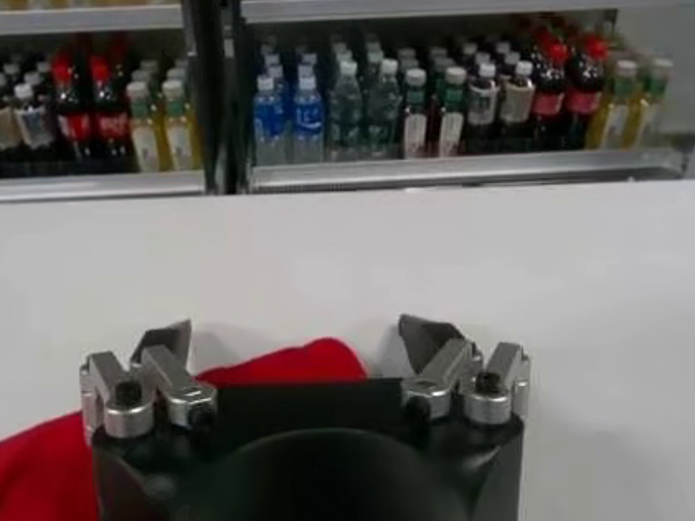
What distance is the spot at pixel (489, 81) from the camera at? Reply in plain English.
Its depth is about 1.054 meters.

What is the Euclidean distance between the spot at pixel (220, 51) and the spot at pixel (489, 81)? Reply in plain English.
Approximately 0.513 meters.

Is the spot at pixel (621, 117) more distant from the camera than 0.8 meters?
yep

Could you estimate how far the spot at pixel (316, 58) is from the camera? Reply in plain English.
Depth: 1.056 meters.

